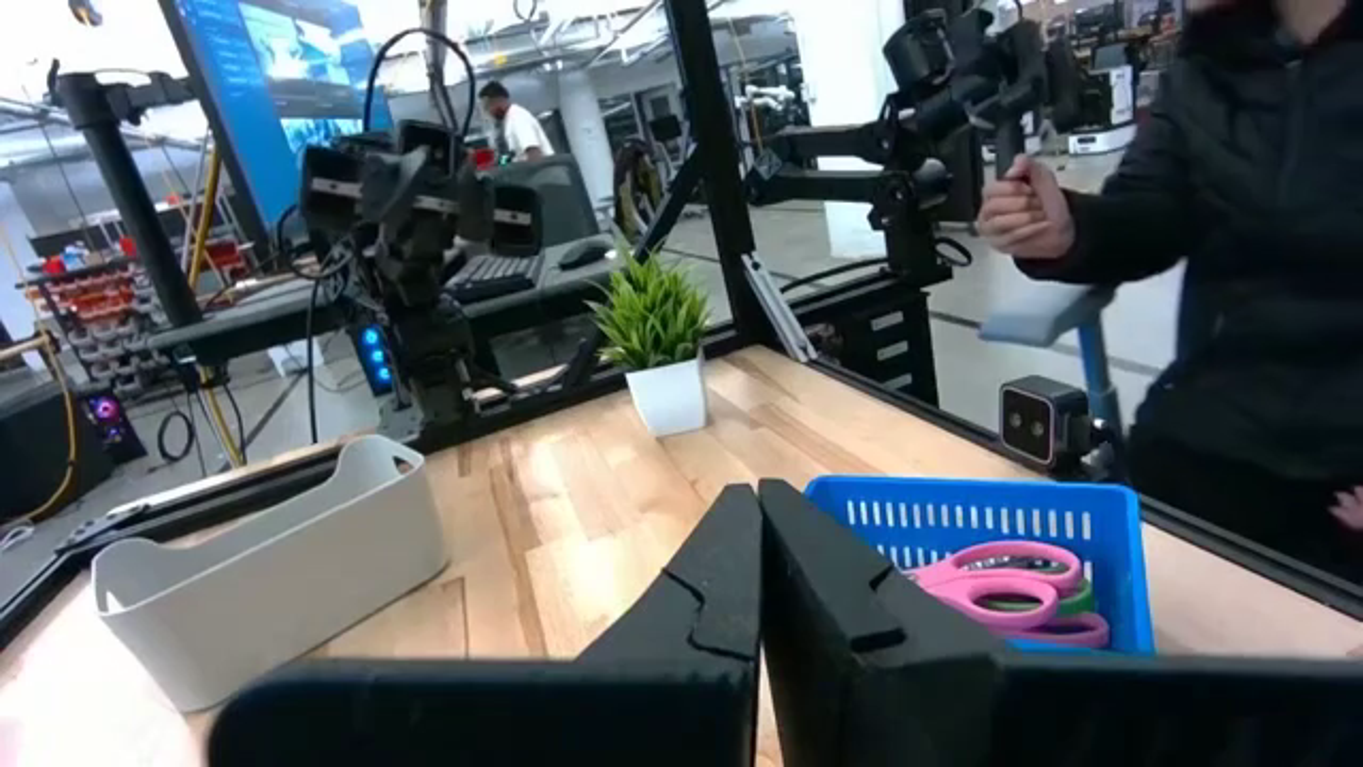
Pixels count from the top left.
Of the pair the small green potted plant and the pink scissors at (1010, 567), the one farther out is the small green potted plant.
The real-world width of the small green potted plant is close to 8.2 cm.
The actual length of the small green potted plant is close to 15.1 cm.
distance from the pink scissors at (1010, 567) to the small green potted plant at (650, 316) is roughly 35.9 cm
